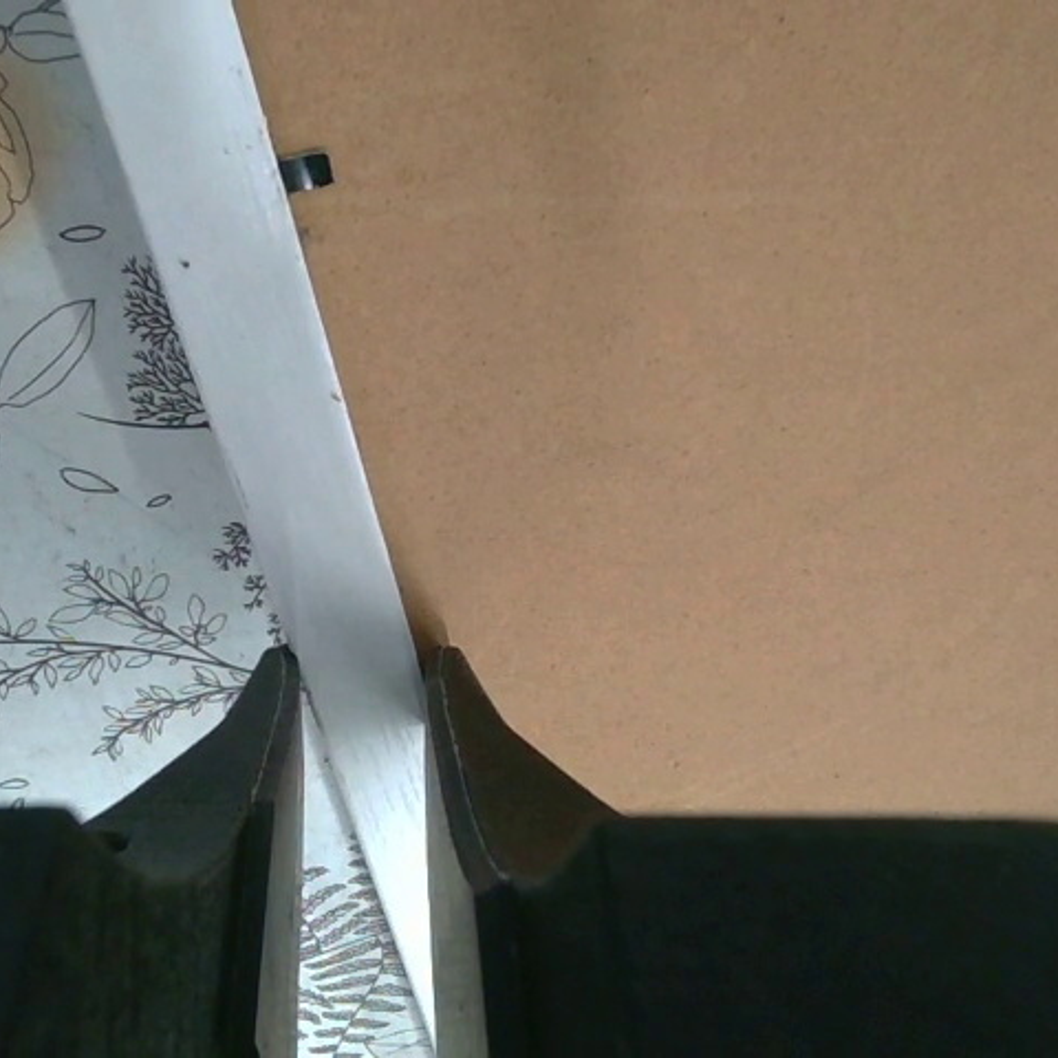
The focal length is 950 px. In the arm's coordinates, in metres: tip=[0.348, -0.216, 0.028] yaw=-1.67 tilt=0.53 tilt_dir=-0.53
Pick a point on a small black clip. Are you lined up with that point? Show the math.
Small black clip: pixel (303, 166)
Spot straight below the gripper: (353, 614)
Offset right in the image ≈ -0.006 m
Offset up in the image ≈ 0.072 m
Image right, in the arm's axes = (cos(yaw), sin(yaw)) = (cos(-1.67), sin(-1.67)) = (-0.099, -0.995)
Image up, in the arm's axes = (-sin(yaw), cos(yaw)) = (0.995, -0.099)
Move = offset right · image right + offset up · image up = -0.006 · (-0.099, -0.995) + 0.072 · (0.995, -0.099) = (0.072, -0.001) m
Goal = tip + move = (0.348, -0.216) + (0.072, -0.001) = (0.420, -0.217) m
Length of the move = √(0.072² + (-0.001)²) = 0.072 m
Lined up (within 0.02 m)? 0.072 ≥ 0.02, so no
